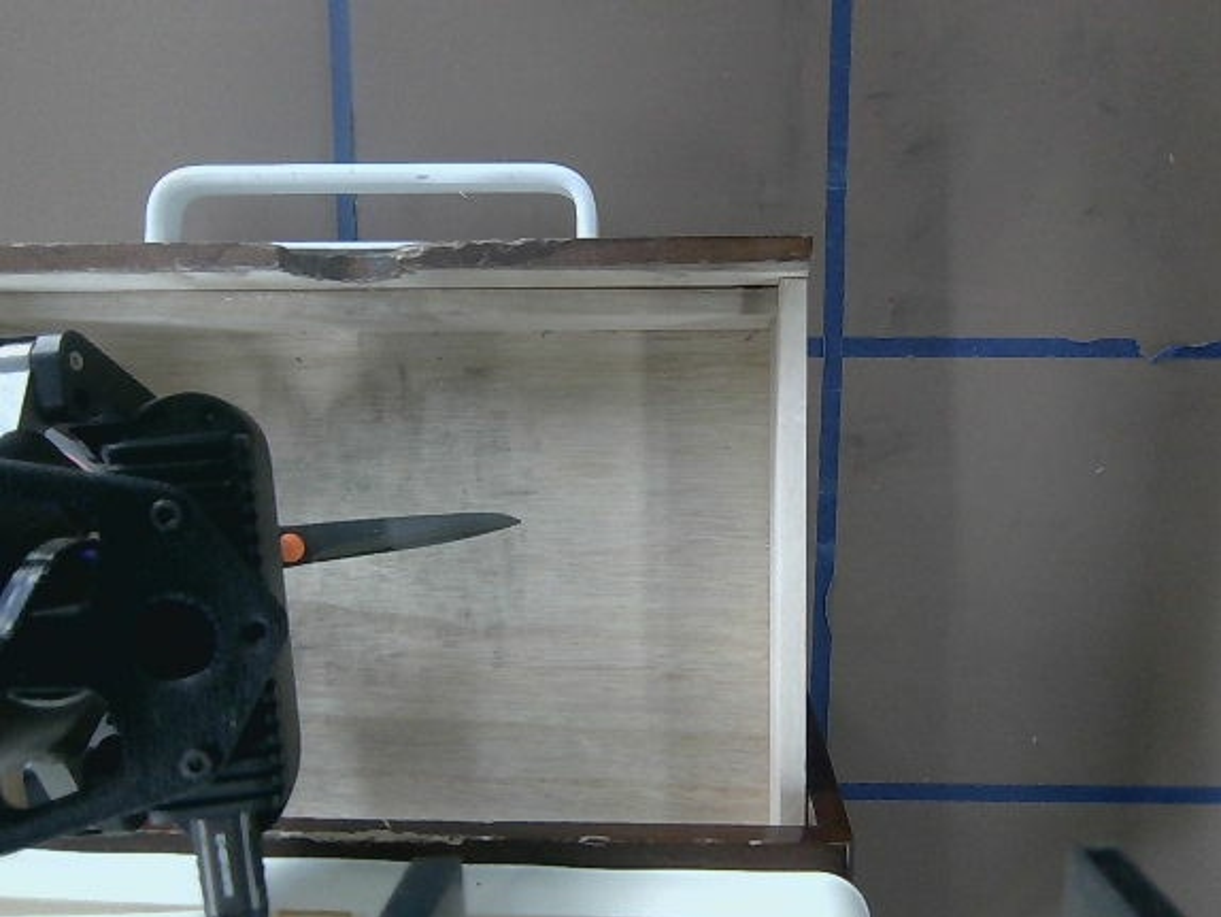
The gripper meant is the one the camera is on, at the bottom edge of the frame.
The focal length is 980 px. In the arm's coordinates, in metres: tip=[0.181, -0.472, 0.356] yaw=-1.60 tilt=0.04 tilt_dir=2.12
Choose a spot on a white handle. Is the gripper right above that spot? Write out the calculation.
White handle: at (181, 186)
Where the gripper would land: (735, 587)
Error right in the image ≈ -0.204 m
Error up in the image ≈ 0.157 m
Image right, in the arm's axes = (cos(yaw), sin(yaw)) = (cos(-1.60), sin(-1.60)) = (-0.029, -1.000)
Image up, in the arm's axes = (-sin(yaw), cos(yaw)) = (1.000, -0.029)
Move = error right · image right + error up · image up = -0.204 · (-0.029, -1.000) + 0.157 · (1.000, -0.029) = (0.163, 0.199) m
Goal = tip + move = (0.181, -0.472) + (0.163, 0.199) = (0.344, -0.273) m
Distance to move = √(0.163² + 0.199²) = 0.257 m
Lined up (within 0.02 m)? 0.257 ≥ 0.02, so no
